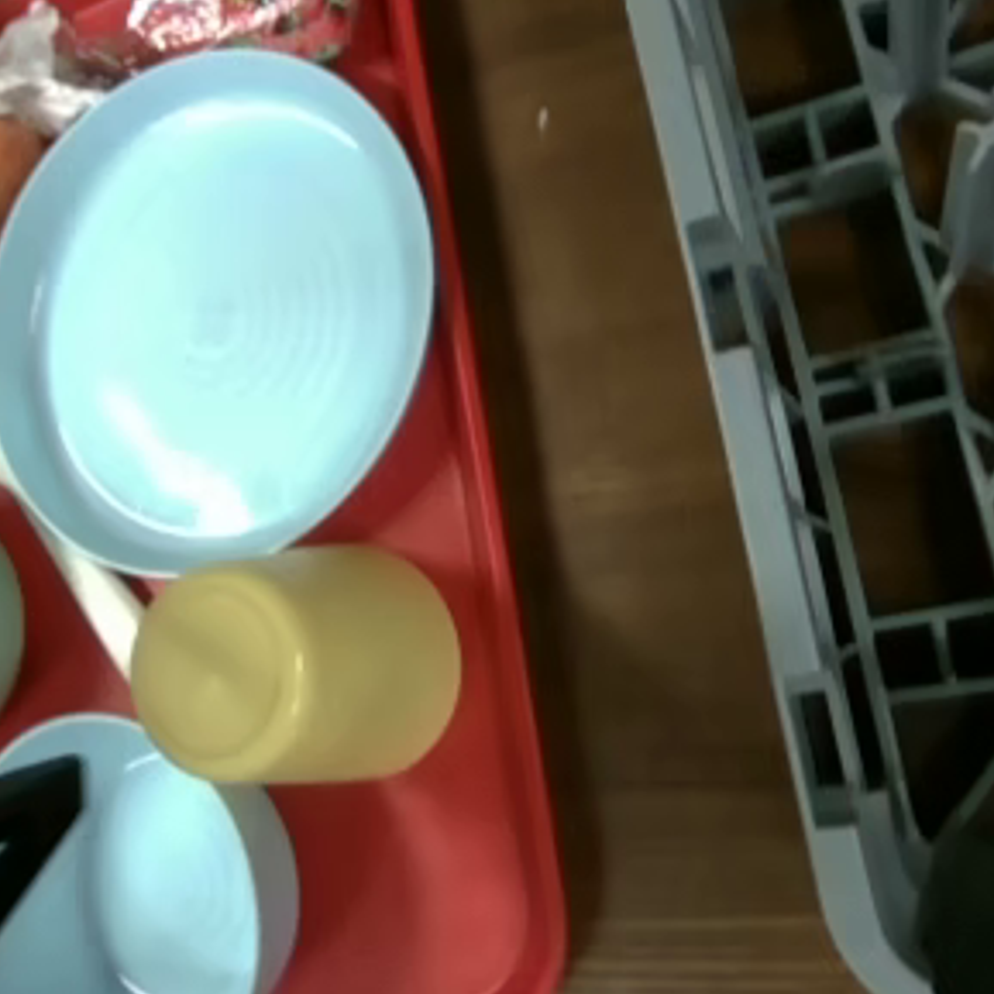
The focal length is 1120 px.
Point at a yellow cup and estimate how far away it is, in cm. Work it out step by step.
Pixel: (294, 658)
Edges: (295, 552), (295, 782)
Span in the image = 782 − 552 = 230 px
Physical span ≈ 6.2 cm
Distance = focal length × physical span / span in the image = 1120 × 6.2 / 230 = 30.2 cm
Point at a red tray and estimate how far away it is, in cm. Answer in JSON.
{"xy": [417, 985], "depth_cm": 34.3}
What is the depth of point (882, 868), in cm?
20.8
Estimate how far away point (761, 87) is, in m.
0.33
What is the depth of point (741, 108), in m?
0.31
